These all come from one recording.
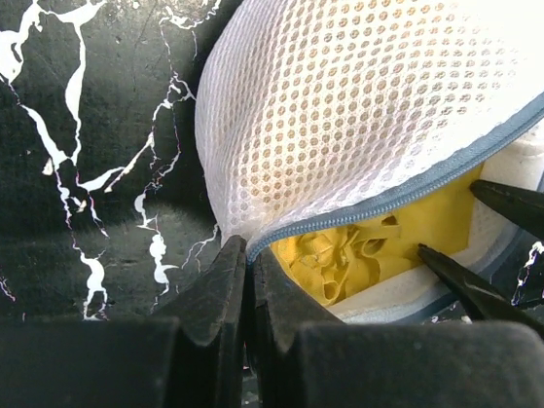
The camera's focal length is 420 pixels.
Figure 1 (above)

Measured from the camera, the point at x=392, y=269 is twenty centimetres away.
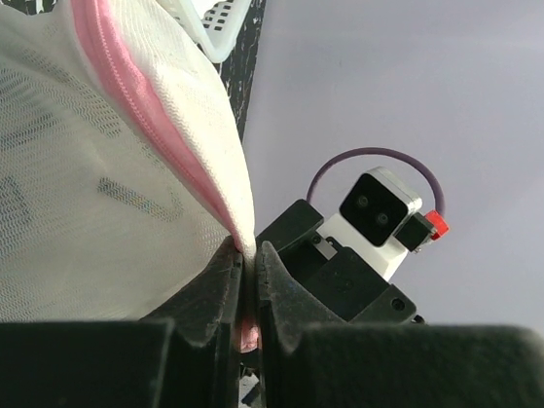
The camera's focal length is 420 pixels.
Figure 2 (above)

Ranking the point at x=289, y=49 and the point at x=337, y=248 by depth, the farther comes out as the point at x=289, y=49.
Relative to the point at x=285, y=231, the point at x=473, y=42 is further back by forty-eight centimetres.
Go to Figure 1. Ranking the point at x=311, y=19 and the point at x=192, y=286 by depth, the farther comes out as the point at x=311, y=19.
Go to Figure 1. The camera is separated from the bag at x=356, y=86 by twelve centimetres.
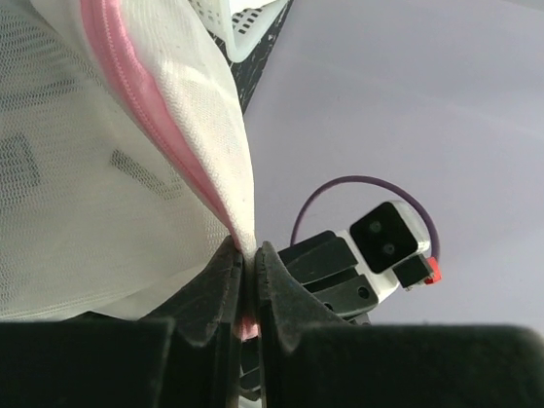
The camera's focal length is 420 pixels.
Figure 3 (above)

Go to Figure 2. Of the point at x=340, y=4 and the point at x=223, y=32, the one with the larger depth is the point at x=340, y=4.
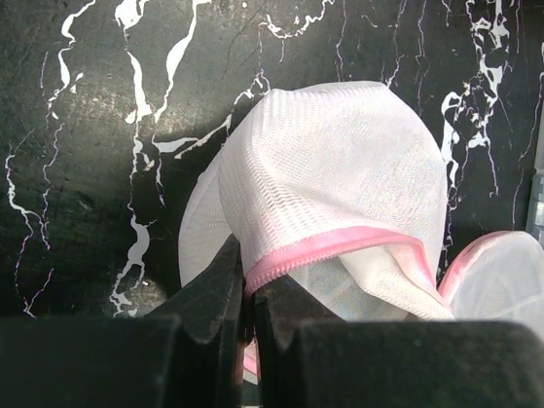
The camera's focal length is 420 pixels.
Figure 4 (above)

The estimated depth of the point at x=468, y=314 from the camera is twenty-nine centimetres.
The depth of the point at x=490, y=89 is thirty-one centimetres.
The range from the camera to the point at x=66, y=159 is eighteen centimetres.
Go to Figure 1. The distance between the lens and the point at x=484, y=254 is twenty-two centimetres.
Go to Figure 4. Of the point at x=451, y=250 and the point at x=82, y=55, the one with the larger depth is the point at x=451, y=250.
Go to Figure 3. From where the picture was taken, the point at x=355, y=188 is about eighty-three centimetres away.
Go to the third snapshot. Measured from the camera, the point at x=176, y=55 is thirteen centimetres away.
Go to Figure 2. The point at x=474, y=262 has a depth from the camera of seventy-four centimetres.
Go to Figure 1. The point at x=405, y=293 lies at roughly twenty centimetres from the camera.
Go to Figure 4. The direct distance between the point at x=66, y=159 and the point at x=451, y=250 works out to twenty-five centimetres.
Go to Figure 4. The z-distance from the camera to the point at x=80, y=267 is eighteen centimetres.
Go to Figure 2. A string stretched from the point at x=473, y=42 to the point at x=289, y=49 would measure thirty-four centimetres.
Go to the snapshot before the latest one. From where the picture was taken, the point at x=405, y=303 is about seventy-eight centimetres away.
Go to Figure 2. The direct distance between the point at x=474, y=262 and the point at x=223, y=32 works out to fifty-seven centimetres.
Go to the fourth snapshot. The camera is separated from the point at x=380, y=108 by nineteen centimetres.
